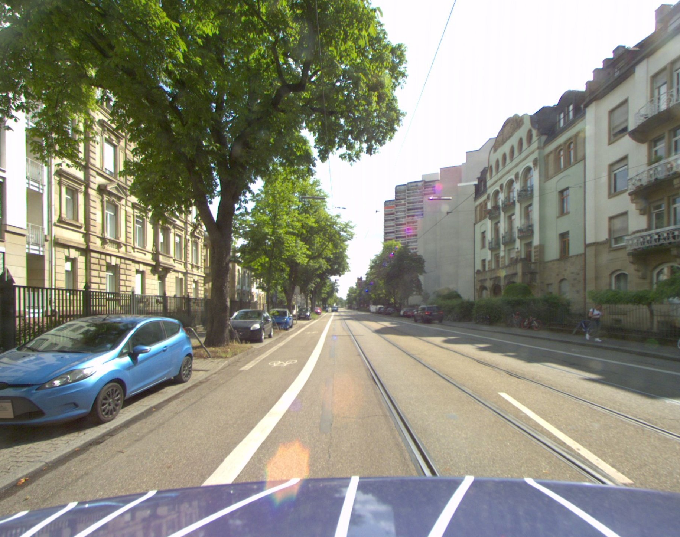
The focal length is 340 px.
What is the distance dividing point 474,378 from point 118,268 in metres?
22.9

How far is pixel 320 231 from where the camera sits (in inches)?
1061

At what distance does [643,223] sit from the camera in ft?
62.4

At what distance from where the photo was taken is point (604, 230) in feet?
73.7

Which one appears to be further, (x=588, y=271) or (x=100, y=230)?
(x=588, y=271)

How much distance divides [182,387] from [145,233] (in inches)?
881

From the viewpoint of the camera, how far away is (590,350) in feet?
40.4

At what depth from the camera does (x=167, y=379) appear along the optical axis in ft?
21.4

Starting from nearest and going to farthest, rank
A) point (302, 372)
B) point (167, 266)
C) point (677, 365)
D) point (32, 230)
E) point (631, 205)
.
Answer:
point (302, 372)
point (677, 365)
point (32, 230)
point (631, 205)
point (167, 266)

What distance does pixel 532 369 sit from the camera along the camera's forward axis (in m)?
8.31

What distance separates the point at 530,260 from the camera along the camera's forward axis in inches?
1228

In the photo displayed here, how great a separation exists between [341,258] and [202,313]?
114 feet

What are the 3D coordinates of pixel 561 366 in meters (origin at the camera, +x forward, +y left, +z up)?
(8.84, -6.17, -2.71)

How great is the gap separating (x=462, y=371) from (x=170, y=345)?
6.67 metres

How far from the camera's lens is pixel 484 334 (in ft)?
63.2

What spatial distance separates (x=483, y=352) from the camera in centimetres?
1140

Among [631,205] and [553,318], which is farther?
[553,318]

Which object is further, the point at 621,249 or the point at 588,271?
the point at 588,271

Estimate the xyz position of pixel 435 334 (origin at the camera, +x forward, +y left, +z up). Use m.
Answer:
(19.00, -5.58, -3.84)

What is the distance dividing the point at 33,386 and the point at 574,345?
16.3 meters

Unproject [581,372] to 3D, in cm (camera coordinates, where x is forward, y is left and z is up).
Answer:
(799, -613, -262)

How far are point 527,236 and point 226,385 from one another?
30.4m

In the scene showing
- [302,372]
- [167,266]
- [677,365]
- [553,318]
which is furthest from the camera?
[167,266]
